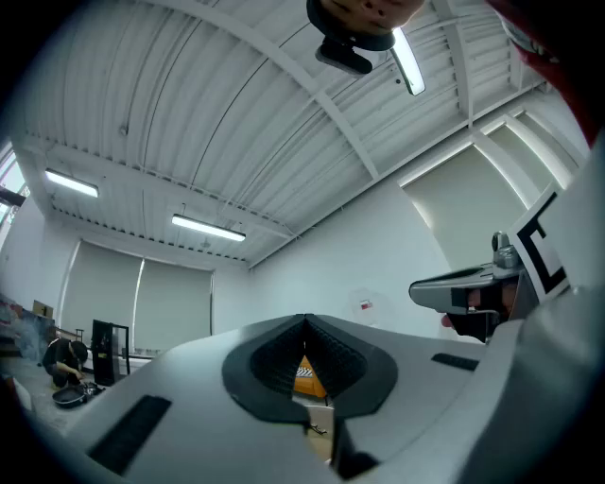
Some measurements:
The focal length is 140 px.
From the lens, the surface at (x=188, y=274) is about 2.82 metres away.
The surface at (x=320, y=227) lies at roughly 2.63 metres from the camera.
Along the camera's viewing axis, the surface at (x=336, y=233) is 2.36 metres out.
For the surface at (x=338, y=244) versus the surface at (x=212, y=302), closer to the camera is the surface at (x=338, y=244).
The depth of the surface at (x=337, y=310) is 2.01 metres.
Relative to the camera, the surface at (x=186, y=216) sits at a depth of 2.00 metres.
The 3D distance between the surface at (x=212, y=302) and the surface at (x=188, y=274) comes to 0.88 metres.
